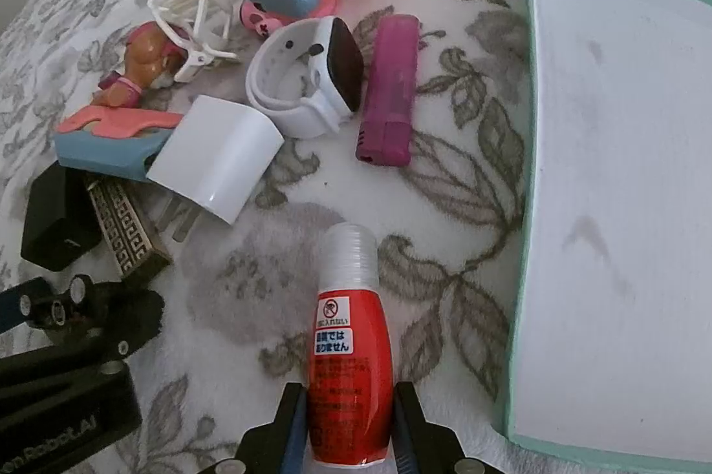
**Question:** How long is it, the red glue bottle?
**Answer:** approx. 7.7 centimetres

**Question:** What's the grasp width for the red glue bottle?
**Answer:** approx. 2.4 centimetres

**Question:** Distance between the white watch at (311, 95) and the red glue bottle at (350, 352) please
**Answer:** approx. 9.5 centimetres

